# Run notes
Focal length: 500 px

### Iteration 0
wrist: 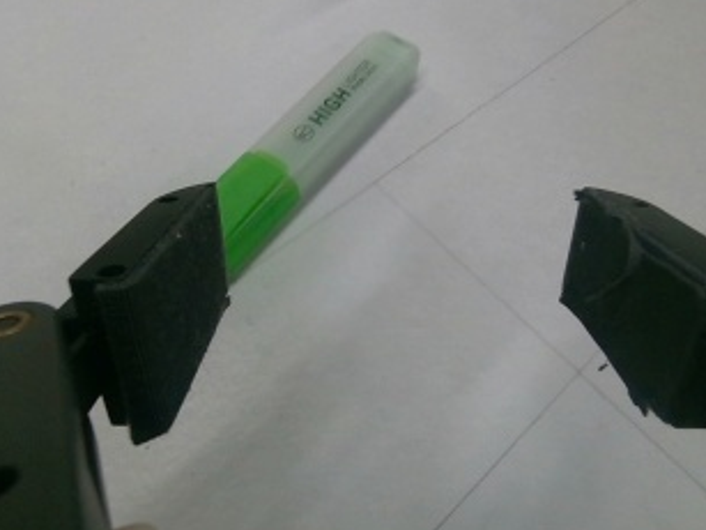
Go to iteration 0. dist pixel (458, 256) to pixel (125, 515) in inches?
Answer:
5

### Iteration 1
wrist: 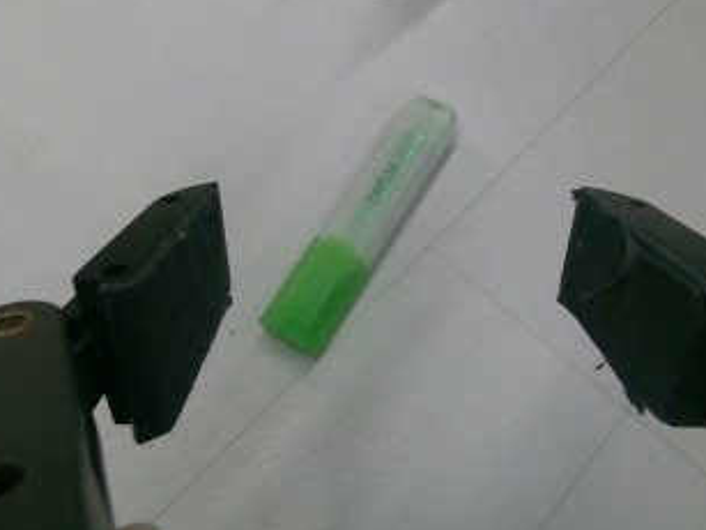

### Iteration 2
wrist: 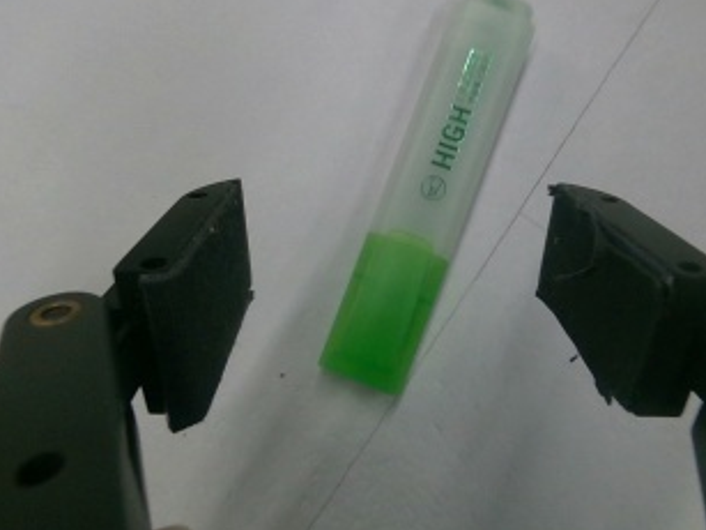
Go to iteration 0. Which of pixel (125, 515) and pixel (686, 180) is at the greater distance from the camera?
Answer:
pixel (686, 180)
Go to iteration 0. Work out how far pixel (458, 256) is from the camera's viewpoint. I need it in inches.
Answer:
7
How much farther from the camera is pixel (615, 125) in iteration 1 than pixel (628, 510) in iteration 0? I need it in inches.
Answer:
3
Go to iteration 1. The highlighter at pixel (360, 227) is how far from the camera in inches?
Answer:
8
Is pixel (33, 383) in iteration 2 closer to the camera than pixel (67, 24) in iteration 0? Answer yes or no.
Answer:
Yes
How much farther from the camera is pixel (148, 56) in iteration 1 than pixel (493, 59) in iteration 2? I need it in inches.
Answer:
4
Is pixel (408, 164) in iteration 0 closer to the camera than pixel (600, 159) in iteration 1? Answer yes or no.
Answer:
Yes
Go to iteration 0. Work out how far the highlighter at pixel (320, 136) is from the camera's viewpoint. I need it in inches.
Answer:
7
